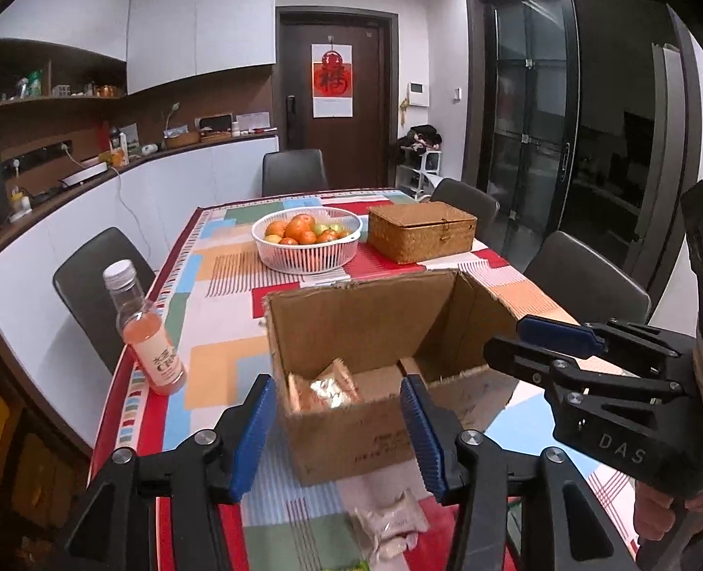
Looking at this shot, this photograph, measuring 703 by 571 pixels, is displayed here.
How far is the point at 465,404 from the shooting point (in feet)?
0.76

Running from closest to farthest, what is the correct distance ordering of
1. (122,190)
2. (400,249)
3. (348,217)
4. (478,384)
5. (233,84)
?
(478,384)
(400,249)
(348,217)
(122,190)
(233,84)

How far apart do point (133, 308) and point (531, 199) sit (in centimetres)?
187.5

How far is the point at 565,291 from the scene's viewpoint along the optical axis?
24.29 inches

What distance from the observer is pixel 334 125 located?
2.21 metres

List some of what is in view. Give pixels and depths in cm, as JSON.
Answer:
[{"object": "white snack packet", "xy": [390, 526], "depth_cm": 20.0}, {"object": "orange snack bag", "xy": [324, 388], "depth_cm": 31.6}, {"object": "open cardboard box", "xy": [341, 315], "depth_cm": 32.4}, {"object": "wicker box", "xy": [421, 231], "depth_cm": 63.7}, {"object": "pink drink bottle", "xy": [148, 337], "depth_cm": 29.6}]

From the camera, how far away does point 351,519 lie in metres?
0.23

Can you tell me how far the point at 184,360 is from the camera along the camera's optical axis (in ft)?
1.31

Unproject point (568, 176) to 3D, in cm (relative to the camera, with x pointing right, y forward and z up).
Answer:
(111.7, 115.1, 57.9)

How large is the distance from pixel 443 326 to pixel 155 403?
1.364 feet

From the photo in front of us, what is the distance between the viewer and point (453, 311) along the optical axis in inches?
14.38

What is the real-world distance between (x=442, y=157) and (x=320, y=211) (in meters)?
1.77

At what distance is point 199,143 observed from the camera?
164.6 cm

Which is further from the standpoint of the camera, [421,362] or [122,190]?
[122,190]

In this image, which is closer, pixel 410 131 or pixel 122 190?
pixel 122 190

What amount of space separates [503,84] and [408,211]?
1549 mm

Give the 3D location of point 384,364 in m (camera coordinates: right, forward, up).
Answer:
(0.045, 0.390, -0.107)

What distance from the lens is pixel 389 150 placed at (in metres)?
2.30
